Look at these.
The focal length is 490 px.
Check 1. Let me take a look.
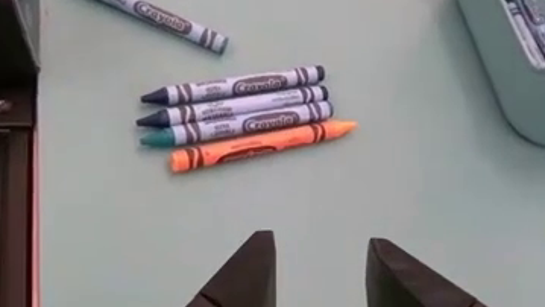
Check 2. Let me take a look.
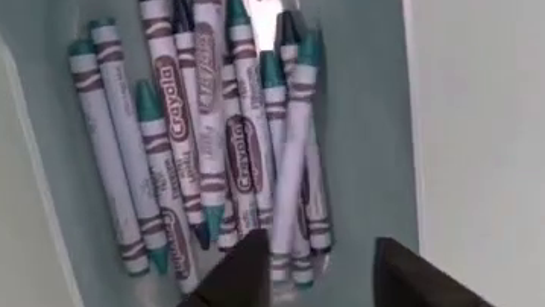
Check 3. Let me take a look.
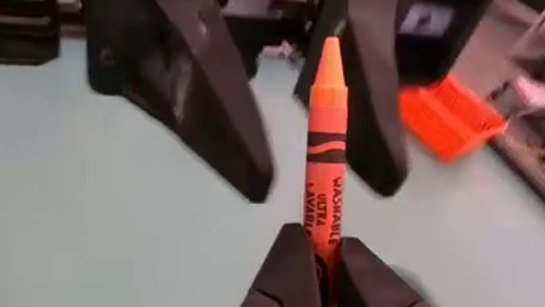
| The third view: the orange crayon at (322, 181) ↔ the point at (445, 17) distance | 5.1 inches |
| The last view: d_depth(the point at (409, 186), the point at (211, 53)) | 18.1 inches |
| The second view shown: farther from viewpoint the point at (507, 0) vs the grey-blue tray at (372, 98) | The point at (507, 0) |
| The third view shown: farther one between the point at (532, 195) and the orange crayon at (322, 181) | The point at (532, 195) |
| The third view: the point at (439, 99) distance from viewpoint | 29.2 inches |
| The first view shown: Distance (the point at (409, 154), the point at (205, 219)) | 4.3 inches |
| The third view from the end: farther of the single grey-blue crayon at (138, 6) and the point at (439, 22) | The point at (439, 22) |
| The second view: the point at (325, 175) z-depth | 7.3 inches |
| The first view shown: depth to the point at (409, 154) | 9.6 inches |
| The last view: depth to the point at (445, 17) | 7.9 inches |
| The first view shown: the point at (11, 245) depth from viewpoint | 6.8 inches |
